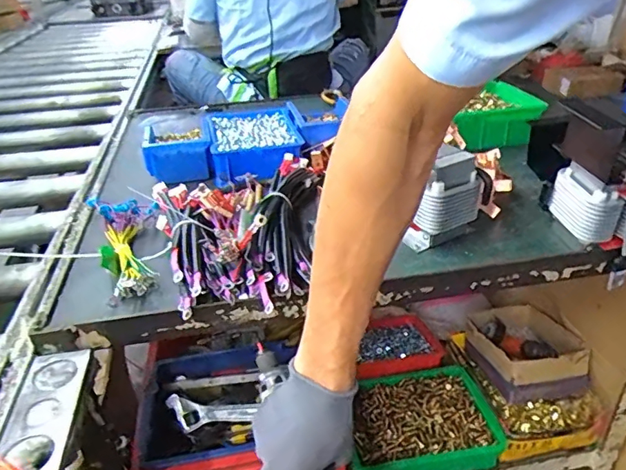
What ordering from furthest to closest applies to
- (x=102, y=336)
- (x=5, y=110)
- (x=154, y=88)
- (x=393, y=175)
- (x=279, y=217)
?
1. (x=154, y=88)
2. (x=5, y=110)
3. (x=279, y=217)
4. (x=102, y=336)
5. (x=393, y=175)

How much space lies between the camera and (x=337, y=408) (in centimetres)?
45.6

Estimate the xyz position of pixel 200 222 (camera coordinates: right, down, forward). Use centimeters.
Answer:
(-14.6, -1.6, 65.6)

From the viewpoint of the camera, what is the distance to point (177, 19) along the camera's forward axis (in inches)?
99.10

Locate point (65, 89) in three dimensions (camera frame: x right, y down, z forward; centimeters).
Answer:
(-70.1, -41.1, 142.5)

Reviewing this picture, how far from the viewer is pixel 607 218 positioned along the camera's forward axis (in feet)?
1.884

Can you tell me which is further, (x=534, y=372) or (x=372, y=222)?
(x=534, y=372)

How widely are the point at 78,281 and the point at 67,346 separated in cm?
12.6

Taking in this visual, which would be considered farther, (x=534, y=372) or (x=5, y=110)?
(x=5, y=110)

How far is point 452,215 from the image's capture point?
0.618 meters

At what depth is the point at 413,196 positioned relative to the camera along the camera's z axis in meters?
0.390

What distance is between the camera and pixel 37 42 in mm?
1984

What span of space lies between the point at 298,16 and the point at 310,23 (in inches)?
1.87

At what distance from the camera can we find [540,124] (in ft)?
2.760

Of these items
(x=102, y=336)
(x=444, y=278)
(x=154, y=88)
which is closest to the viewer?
(x=102, y=336)

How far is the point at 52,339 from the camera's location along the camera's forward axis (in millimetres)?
509

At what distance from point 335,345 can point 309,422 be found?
83 mm

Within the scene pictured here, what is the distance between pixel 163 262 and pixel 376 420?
0.446 meters

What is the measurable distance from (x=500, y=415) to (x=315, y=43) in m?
1.162

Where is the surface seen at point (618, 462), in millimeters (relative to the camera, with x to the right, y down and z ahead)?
(504, 375, 830)

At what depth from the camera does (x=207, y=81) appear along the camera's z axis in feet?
5.629

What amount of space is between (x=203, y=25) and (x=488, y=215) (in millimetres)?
1196

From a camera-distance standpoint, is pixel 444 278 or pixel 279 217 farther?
pixel 279 217
